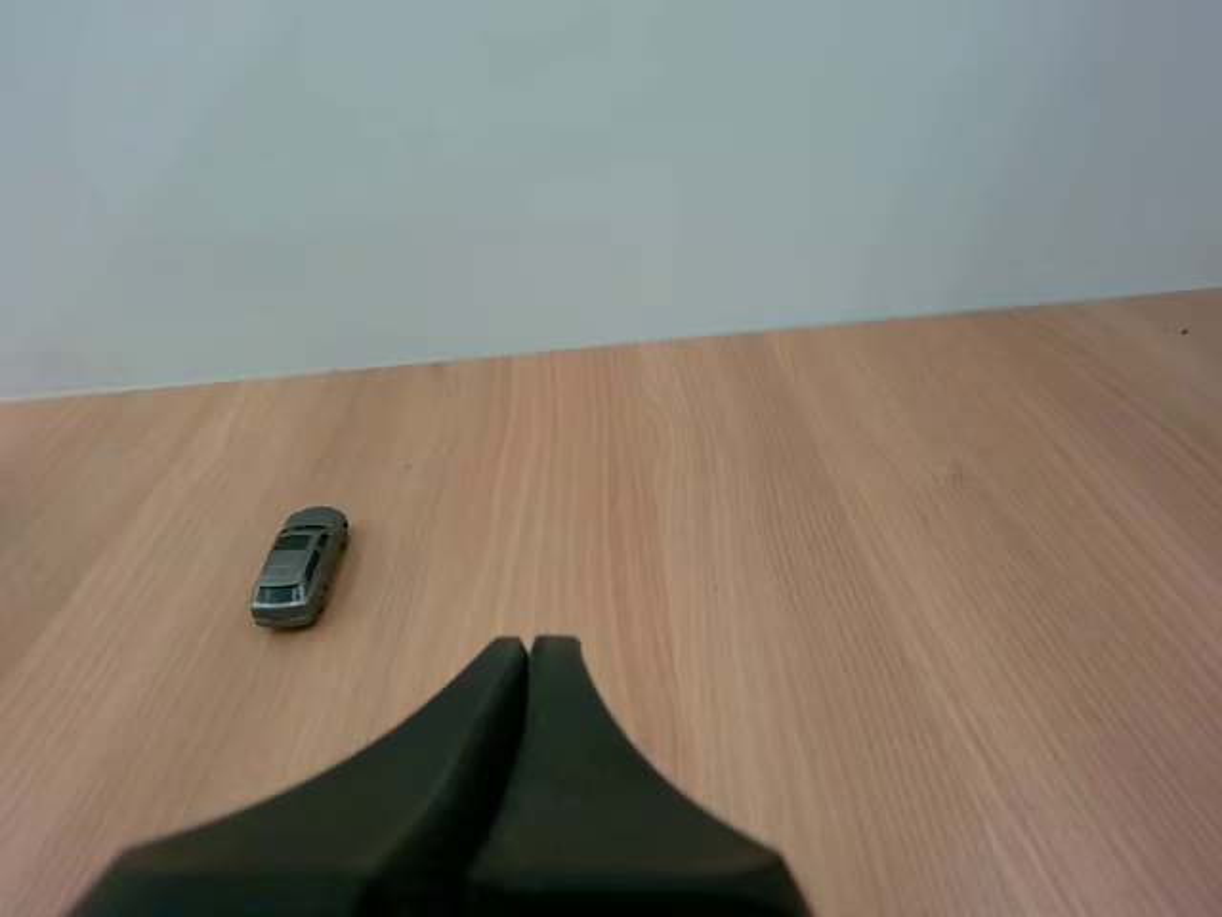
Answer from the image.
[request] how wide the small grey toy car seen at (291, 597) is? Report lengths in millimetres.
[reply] 27 millimetres.
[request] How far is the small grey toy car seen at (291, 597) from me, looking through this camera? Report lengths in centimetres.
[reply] 29.0 centimetres.
